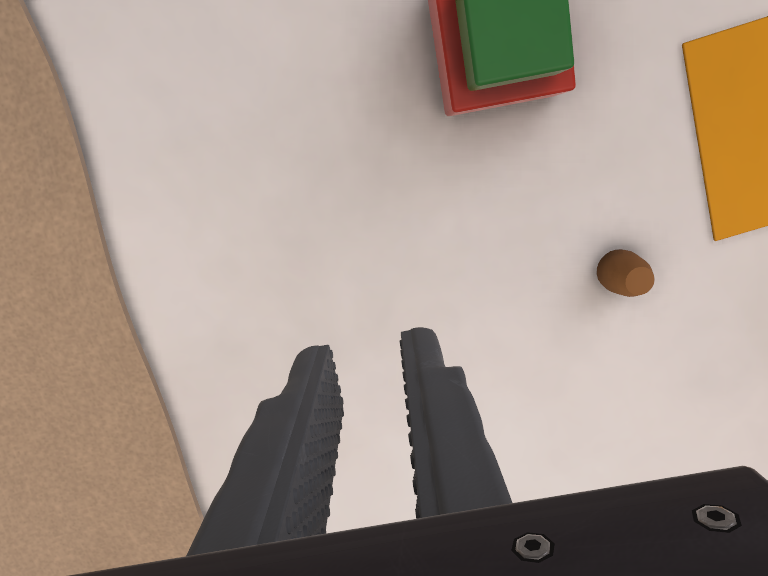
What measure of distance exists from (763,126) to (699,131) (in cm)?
3.2

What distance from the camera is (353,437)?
31.3 centimetres

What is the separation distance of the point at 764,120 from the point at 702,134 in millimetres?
31

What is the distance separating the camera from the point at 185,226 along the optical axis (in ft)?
0.931

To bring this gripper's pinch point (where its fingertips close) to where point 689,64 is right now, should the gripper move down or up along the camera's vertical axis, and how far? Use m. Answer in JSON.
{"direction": "up", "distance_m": 0.135}

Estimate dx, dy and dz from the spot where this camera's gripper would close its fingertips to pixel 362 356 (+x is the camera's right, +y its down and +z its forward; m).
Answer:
(-0.008, 0.010, 0.118)

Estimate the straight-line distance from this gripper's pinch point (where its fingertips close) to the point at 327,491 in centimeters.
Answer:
5.6

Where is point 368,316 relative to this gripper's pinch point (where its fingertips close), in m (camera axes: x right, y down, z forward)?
(-0.004, -0.012, 0.113)

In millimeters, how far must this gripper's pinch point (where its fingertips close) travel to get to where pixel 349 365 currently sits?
121

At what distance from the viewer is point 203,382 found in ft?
0.998

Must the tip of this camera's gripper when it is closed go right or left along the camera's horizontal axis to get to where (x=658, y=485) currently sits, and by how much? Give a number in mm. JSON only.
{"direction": "right", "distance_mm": 38}

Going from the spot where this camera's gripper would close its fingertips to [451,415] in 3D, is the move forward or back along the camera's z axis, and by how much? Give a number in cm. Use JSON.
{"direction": "back", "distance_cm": 6.6}

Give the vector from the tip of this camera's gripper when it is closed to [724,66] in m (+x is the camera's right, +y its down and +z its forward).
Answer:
(0.168, -0.134, 0.083)

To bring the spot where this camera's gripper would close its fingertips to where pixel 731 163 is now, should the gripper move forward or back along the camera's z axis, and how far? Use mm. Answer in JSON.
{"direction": "forward", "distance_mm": 94}

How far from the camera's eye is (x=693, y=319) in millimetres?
299

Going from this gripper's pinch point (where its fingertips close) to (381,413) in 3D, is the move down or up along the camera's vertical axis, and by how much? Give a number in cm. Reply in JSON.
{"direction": "down", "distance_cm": 4.3}

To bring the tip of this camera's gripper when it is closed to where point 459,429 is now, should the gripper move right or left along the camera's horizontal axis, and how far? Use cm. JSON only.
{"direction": "right", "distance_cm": 1.9}

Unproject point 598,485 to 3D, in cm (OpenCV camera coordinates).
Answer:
(12.5, 11.5, 32.2)

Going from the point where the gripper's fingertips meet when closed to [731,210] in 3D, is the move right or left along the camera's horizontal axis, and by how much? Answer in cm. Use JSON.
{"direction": "right", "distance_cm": 18.2}

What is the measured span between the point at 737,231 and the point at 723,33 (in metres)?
0.097
